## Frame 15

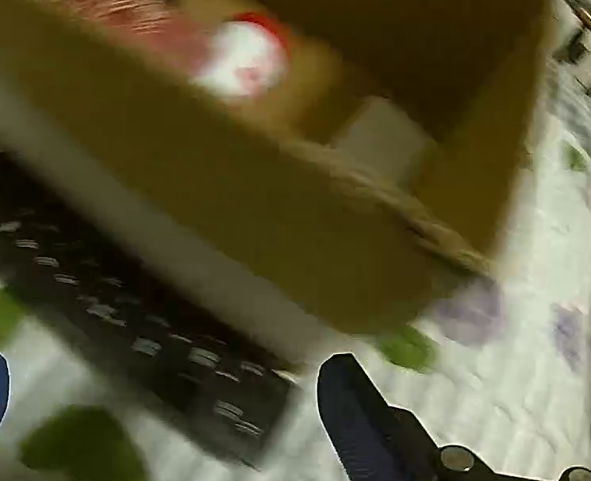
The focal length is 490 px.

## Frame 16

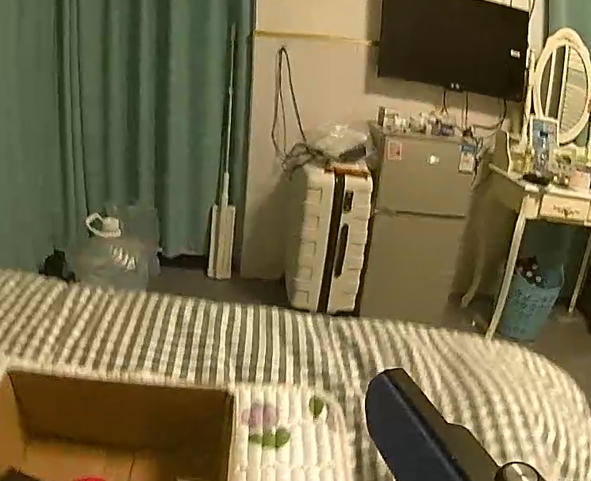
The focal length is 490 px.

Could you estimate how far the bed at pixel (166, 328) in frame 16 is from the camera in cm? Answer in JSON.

{"answer_cm": 62.7}

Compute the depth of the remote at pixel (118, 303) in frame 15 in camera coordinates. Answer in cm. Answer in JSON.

{"answer_cm": 14.6}

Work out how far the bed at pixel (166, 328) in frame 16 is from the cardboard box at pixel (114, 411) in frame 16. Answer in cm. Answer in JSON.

{"answer_cm": 21.5}

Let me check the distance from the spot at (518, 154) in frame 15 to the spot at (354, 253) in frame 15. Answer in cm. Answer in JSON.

{"answer_cm": 5.5}

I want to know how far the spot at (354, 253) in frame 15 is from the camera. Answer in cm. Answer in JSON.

{"answer_cm": 10.2}

